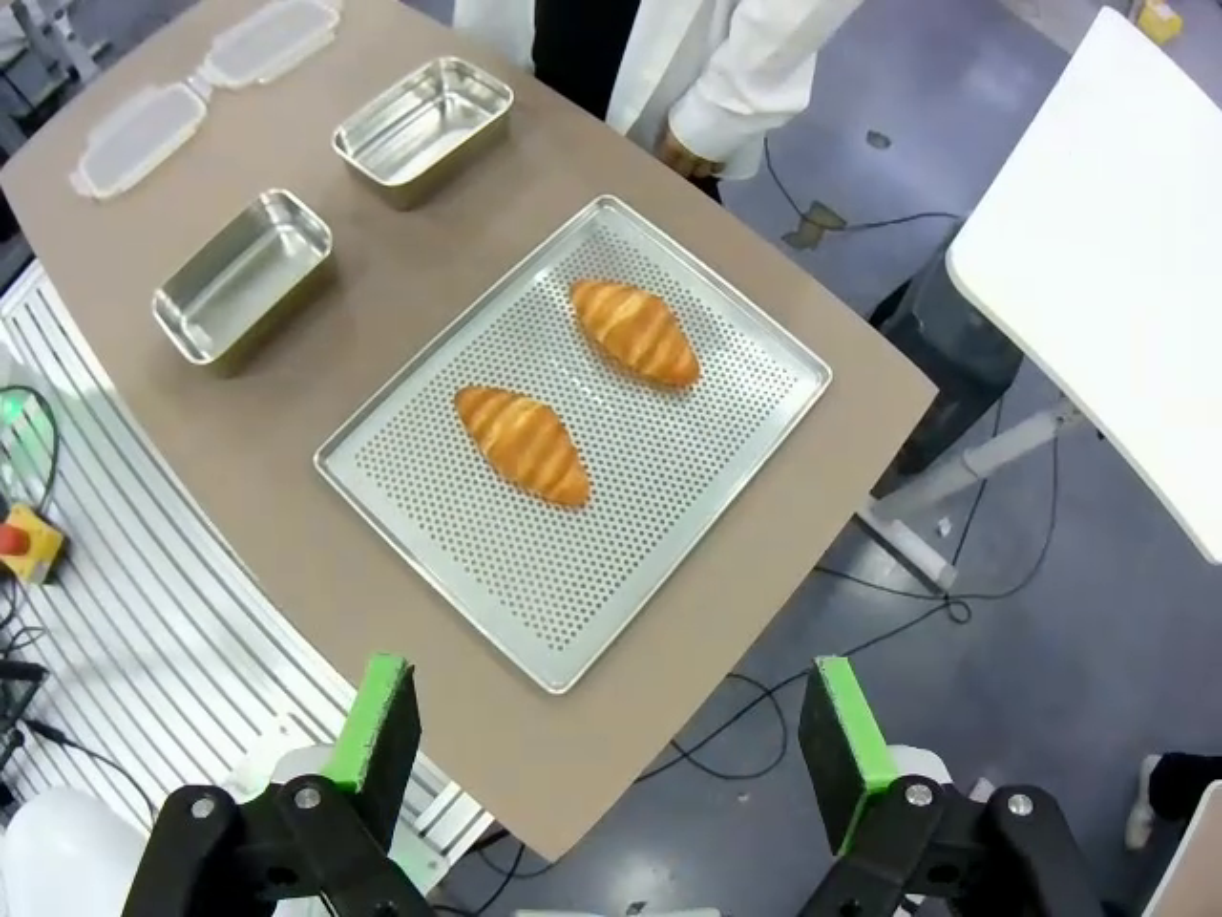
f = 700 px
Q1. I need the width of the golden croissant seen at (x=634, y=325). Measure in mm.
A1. 69

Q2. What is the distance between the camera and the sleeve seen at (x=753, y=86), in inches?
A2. 26.6

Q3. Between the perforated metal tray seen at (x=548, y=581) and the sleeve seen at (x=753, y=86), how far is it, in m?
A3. 0.566

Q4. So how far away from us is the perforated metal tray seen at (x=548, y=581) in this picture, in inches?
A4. 23.3

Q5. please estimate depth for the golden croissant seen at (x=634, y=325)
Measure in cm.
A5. 61.5

